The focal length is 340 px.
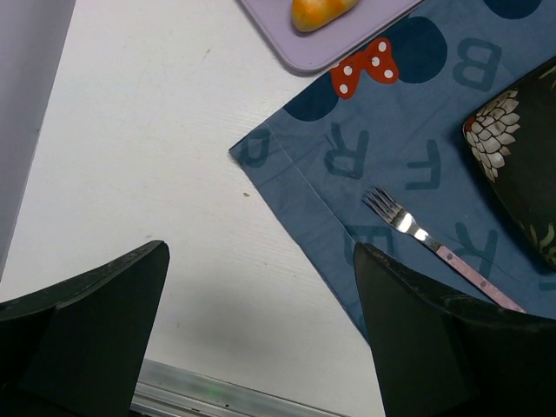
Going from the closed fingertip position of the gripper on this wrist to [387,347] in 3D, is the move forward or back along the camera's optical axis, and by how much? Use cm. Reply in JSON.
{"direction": "back", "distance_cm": 4.0}

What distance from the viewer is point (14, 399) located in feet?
0.213

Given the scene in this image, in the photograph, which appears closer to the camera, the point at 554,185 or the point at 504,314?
the point at 504,314

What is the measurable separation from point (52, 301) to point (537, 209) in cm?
43.3

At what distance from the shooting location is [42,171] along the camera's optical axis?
0.394m

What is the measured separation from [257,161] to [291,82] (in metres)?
0.097

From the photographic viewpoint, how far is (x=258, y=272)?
380 mm

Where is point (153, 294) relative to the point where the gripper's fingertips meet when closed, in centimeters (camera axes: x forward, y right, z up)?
(-1.7, -4.1, -1.5)

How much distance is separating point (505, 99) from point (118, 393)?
0.419 metres

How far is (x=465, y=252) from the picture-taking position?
36.7cm

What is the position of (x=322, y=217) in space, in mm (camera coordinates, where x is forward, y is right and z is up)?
(374, 56, -6)

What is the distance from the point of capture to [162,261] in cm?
14.3

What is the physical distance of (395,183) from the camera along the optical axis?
0.370m

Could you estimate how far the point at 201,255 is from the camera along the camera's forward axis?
15.08 inches

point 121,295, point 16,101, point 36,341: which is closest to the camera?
point 36,341

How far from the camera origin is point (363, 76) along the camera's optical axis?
0.375 meters

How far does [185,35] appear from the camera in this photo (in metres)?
0.389

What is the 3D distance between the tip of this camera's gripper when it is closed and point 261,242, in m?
0.231

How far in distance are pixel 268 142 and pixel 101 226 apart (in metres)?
0.213

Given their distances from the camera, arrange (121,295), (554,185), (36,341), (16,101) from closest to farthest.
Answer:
1. (36,341)
2. (121,295)
3. (554,185)
4. (16,101)

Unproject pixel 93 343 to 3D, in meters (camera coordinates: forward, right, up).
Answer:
(0.087, -0.046, -0.034)

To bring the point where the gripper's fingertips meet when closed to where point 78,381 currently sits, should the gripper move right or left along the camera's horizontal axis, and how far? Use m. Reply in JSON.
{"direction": "left", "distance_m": 0.041}

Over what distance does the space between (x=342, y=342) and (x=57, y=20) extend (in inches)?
19.43

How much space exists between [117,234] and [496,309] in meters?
0.384

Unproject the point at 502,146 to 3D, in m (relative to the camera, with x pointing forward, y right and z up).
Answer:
(0.361, 0.247, 0.070)

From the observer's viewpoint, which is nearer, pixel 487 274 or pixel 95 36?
pixel 487 274

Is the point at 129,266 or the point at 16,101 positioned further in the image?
the point at 16,101
